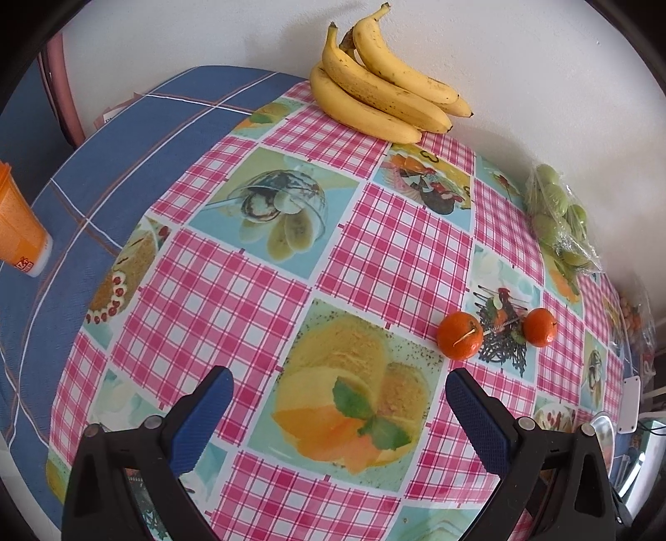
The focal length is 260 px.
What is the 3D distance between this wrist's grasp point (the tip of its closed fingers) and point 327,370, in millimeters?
43

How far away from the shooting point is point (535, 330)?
0.195 meters

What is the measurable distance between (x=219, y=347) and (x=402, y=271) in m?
0.154

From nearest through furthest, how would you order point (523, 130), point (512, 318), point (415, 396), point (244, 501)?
1. point (244, 501)
2. point (415, 396)
3. point (512, 318)
4. point (523, 130)

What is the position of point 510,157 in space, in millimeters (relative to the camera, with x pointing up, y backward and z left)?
(222, -303, -281)

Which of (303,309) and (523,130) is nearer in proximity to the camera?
(303,309)

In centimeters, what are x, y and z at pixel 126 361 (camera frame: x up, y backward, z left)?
(-5.0, -13.7, 15.7)

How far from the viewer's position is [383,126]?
25.2 centimetres

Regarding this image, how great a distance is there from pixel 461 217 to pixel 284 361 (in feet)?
0.749

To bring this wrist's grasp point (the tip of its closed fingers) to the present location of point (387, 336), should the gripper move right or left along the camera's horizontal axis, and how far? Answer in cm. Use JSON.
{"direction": "right", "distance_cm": 3.7}

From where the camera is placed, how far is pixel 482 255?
23.4 cm

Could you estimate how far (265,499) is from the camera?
0.126 meters

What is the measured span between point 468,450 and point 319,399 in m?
0.137

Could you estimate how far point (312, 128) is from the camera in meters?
0.259

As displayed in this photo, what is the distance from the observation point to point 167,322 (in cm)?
15.6

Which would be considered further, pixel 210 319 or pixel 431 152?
pixel 431 152

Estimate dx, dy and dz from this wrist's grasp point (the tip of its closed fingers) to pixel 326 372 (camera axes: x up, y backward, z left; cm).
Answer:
(-1.9, -3.8, 0.7)

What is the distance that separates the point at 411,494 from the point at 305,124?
38.8cm

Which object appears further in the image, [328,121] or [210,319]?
[328,121]

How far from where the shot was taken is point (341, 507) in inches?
5.25

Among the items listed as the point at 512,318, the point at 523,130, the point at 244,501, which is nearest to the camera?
the point at 244,501

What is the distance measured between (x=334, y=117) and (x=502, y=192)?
25.8 cm

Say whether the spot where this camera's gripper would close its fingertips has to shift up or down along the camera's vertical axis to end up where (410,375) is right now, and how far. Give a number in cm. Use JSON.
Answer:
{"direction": "down", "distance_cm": 2.7}

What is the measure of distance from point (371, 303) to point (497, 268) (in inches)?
6.08

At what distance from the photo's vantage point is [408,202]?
236 mm

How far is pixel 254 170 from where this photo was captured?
21.6cm

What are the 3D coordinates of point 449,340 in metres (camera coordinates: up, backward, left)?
(-0.034, -0.171, -0.081)
